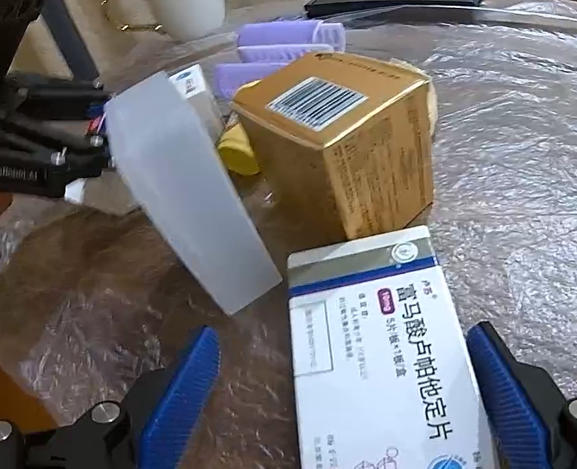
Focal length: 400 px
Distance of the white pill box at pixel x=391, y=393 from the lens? Maybe 9.3 centimetres.
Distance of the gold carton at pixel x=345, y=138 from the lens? Maybe 10.8 centimetres.
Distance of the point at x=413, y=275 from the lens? Maybe 11.3 centimetres.
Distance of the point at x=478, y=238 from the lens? Maybe 13.5 centimetres.
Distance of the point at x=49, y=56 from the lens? Maybe 103.4 centimetres.
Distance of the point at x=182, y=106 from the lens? Maybe 10.3 centimetres.
